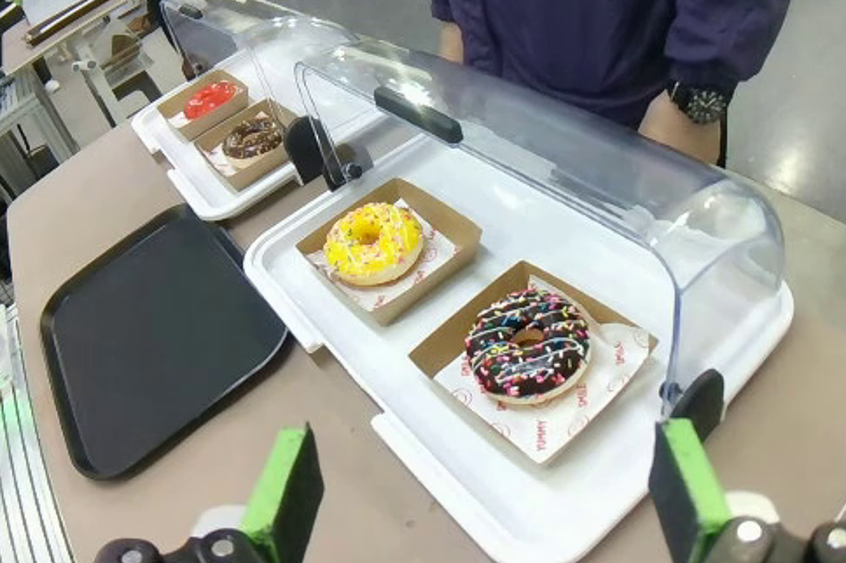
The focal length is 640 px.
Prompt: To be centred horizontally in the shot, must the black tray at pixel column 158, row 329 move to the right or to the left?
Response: right

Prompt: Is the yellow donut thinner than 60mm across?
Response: no

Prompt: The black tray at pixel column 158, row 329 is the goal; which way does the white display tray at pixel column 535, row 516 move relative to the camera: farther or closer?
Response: farther

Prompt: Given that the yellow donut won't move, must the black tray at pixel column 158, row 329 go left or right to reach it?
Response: right

